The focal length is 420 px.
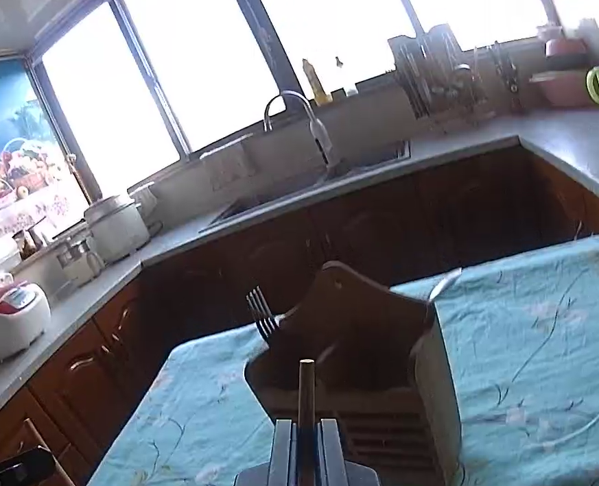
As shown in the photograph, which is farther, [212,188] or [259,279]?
[212,188]

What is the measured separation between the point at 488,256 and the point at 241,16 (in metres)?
1.575

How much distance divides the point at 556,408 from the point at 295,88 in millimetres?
1861

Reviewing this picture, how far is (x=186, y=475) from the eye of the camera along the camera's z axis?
41.9 centimetres

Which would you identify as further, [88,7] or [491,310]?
[88,7]

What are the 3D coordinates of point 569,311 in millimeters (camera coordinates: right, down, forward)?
(316, 66, 418)

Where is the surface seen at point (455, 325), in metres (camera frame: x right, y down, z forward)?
(0.192, 0.097, 0.487)

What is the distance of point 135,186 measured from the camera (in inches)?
87.20

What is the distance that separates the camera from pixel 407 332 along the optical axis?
29.8 centimetres

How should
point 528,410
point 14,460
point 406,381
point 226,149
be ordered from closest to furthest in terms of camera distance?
point 14,460 < point 406,381 < point 528,410 < point 226,149

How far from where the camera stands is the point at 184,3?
1892 millimetres

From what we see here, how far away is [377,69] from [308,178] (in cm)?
63.6

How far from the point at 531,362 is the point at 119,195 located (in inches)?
74.88

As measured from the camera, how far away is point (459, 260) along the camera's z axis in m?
1.297

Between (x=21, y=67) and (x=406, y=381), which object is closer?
(x=406, y=381)

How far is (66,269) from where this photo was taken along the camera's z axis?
5.736 ft

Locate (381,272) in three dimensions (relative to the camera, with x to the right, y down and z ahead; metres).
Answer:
(0.272, 0.094, 1.383)

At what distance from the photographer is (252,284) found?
1.512 meters

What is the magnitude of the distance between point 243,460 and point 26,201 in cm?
206.6

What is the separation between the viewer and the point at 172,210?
2.098 meters

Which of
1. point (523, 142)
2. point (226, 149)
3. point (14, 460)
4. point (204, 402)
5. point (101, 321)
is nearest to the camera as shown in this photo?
point (14, 460)

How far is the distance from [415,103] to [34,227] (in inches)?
69.98

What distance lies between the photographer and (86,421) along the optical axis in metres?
1.110
